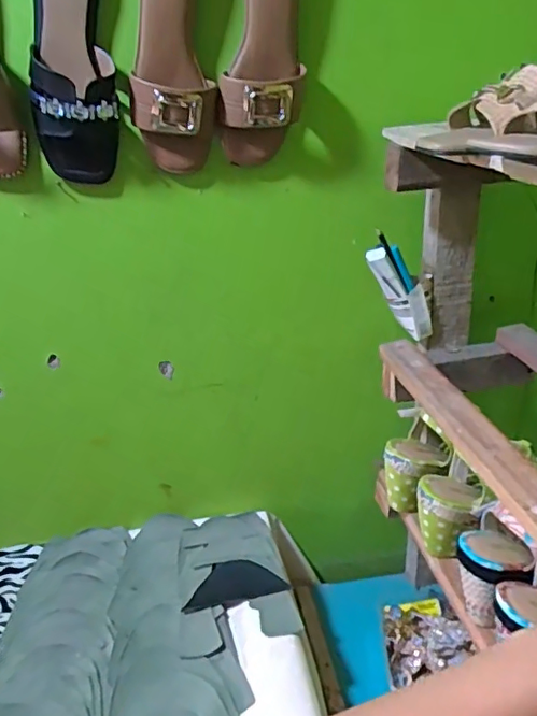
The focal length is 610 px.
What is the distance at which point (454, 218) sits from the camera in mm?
756

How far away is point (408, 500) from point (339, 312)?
0.892 feet

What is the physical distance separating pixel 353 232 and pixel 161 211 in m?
0.256

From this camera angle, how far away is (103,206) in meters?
0.750

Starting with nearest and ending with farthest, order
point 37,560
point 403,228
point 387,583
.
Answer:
1. point 403,228
2. point 37,560
3. point 387,583

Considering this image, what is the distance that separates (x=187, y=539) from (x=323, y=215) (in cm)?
52.0

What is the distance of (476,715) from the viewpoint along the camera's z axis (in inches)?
10.63

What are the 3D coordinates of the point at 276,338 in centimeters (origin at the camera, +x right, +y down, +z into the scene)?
(1.0, -2.9, 87.5)

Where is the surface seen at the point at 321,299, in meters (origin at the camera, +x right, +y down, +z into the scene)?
(0.074, -0.082, 0.855)

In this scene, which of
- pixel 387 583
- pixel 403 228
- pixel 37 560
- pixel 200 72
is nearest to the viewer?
pixel 200 72

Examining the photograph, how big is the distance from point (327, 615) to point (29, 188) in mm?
748

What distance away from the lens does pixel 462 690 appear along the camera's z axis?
0.934ft

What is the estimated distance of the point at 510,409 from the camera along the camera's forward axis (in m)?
0.983

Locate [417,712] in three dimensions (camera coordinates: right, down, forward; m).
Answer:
(0.066, 0.158, 0.276)

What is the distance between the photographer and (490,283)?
35.19 inches

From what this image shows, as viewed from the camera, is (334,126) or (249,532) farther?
(249,532)

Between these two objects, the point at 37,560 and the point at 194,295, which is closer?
the point at 194,295

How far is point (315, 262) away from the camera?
0.833 metres

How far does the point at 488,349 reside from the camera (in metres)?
0.860

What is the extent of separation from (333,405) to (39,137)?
0.548 m

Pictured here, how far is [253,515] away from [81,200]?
52.5 centimetres

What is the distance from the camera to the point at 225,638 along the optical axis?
2.509 feet

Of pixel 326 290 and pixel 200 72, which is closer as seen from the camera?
pixel 200 72
